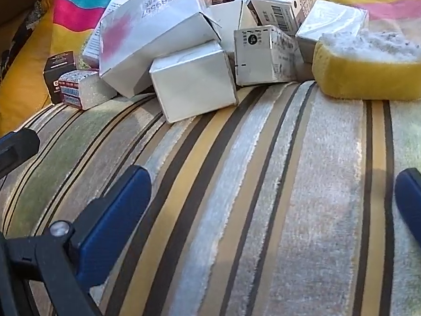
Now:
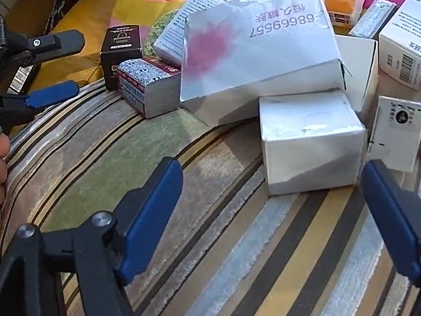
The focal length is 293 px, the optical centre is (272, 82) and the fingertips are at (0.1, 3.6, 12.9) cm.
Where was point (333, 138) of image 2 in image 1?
[200, 61]
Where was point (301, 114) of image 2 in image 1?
[180, 56]
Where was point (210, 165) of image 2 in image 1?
[129, 122]
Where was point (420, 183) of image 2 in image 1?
[296, 93]
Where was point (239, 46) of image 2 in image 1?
[135, 26]
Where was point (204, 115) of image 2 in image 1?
[120, 86]
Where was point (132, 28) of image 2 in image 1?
[67, 53]
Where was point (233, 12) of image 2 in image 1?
[130, 6]
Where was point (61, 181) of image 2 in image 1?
[24, 174]
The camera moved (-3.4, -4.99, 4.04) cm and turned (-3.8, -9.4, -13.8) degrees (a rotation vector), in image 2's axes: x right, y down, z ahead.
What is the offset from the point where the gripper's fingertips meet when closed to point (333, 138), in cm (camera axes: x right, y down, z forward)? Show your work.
In image 1: (200, 61)
Lens distortion: small
Without the rotation = (200, 61) rotated by (3.8, 9.4, 13.8) degrees = (258, 32)
Disparity in y = 32 - 138 = -106 px
Pixels from centre = 32 - 82 = -50 px
Depth = (focal length * move down - pixels from centre * move ahead) / disparity = (293 * (-4.99) - (-50) * 4.04) / (-106) = (-1462.07 - (-202)) / (-106) = -1260.07 / (-106) = 11.9 cm
Right of the camera = (x - centre x) * depth / focal length = (333 - 272) * 11.9 / 293 = 2.5 cm
Down from the camera = (y - centre y) * depth / focal length = (138 - 82) * 11.9 / 293 = 2.3 cm
Offset = (right, down, depth) - fingertips = (2.5, 2.3, 11.9) - (0.1, 3.6, 12.9) = (2.4, -1.3, -1.0) cm
If I closed now, would that point be between the fingertips? maybe
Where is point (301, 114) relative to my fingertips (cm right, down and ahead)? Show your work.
In image 1: (180, 56)
Lens distortion: small
Without the rotation = (180, 56) rotated by (3.8, 9.4, 13.8) degrees = (240, 23)
Disparity in y = 23 - 114 = -91 px
Pixels from centre = 23 - 82 = -59 px
Depth = (focal length * move down - pixels from centre * move ahead) / disparity = (293 * (-4.99) - (-59) * 4.04) / (-91) = (-1462.07 - (-238.36)) / (-91) = -1223.71 / (-91) = 13.4 cm
Right of the camera = (x - centre x) * depth / focal length = (301 - 272) * 13.4 / 293 = 1.3 cm
Down from the camera = (y - centre y) * depth / focal length = (114 - 82) * 13.4 / 293 = 1.5 cm
Offset = (right, down, depth) - fingertips = (1.3, 1.5, 13.4) - (0.1, 3.6, 12.9) = (1.2, -2.1, 0.5) cm
If I closed now, would that point be between the fingertips? no
